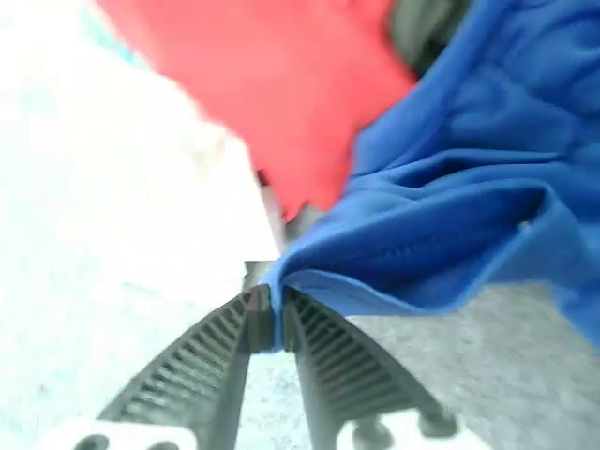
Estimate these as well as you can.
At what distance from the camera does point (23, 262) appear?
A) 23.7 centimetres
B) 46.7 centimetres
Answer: A) 23.7 centimetres
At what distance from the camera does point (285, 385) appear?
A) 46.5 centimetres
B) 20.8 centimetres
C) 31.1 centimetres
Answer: B) 20.8 centimetres
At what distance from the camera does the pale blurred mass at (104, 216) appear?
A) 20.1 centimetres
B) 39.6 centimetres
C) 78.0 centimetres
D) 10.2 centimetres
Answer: A) 20.1 centimetres
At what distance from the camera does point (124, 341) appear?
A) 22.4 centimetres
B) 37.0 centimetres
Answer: A) 22.4 centimetres
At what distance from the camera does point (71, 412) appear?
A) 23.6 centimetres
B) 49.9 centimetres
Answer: A) 23.6 centimetres
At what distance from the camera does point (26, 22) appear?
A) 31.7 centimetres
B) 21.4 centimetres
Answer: B) 21.4 centimetres
